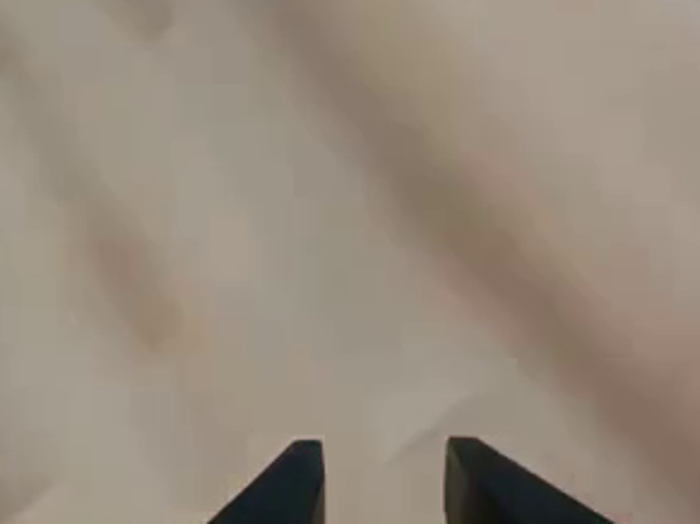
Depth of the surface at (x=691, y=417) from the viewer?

25.7 cm

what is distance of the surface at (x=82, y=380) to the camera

35.1 cm

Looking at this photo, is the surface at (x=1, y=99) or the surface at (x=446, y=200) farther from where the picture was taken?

the surface at (x=1, y=99)

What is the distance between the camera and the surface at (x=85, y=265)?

37.1 cm

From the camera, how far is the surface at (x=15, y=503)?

34.4 cm

